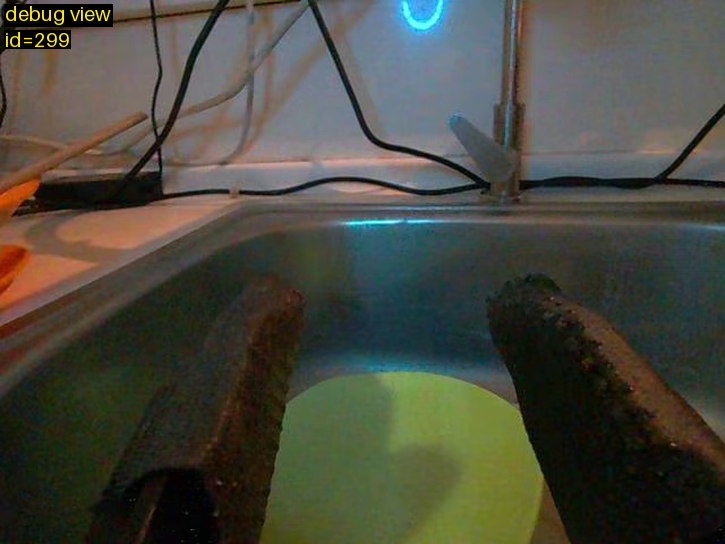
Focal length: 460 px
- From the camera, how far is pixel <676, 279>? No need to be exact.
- about 361 millimetres
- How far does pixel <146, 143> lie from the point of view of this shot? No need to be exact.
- about 524 millimetres
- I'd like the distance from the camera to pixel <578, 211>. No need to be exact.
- about 386 millimetres
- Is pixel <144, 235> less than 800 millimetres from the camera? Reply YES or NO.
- YES
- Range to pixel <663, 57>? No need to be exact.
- about 399 millimetres
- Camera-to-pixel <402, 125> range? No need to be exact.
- about 464 millimetres
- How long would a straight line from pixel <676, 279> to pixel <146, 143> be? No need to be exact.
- about 553 millimetres
